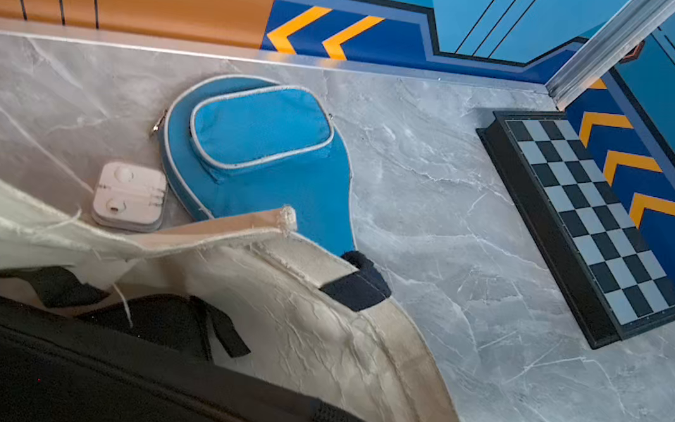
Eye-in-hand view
the spot at 88,54 or the spot at 16,321 nearer to camera
spot at 16,321
Quick one: the spot at 587,54 or the spot at 591,412, which is farther out from the camera?
spot at 587,54
From the camera, how far is the spot at 100,112, in metres? Number only.
0.420
Does the spot at 6,80 appear deeper in the image than the spot at 47,12?
no
